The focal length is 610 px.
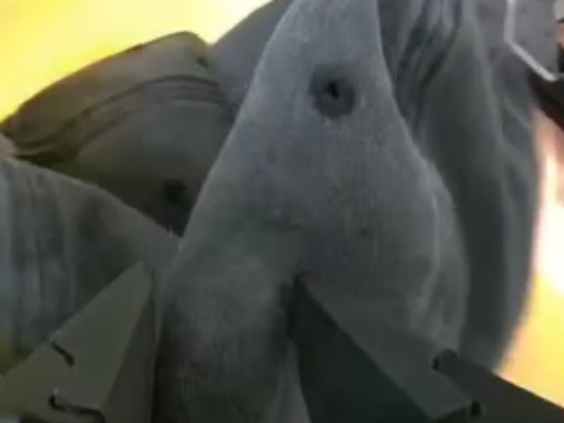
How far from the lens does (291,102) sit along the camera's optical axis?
0.113 meters

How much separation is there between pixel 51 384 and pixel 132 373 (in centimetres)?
1.4

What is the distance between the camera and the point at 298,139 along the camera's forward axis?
0.113 m

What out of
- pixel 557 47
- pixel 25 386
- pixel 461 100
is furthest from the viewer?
pixel 557 47

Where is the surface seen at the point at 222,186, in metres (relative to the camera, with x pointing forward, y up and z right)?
(0.112, 0.005, -0.011)

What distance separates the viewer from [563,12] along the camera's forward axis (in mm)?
510

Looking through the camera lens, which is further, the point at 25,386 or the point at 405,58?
the point at 405,58

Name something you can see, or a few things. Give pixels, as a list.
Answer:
- yellow bin [4,27]

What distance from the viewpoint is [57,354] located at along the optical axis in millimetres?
69

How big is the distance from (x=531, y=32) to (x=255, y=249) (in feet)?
1.515

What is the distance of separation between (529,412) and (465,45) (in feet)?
0.277

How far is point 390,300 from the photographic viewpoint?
117mm

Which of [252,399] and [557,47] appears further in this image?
[557,47]

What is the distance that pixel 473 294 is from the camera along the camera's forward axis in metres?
0.141

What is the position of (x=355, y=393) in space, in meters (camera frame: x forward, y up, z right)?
(0.082, -0.024, 0.009)

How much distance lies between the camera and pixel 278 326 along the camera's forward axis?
0.110 meters

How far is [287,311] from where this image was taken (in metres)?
0.109

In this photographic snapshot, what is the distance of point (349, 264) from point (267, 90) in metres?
0.035
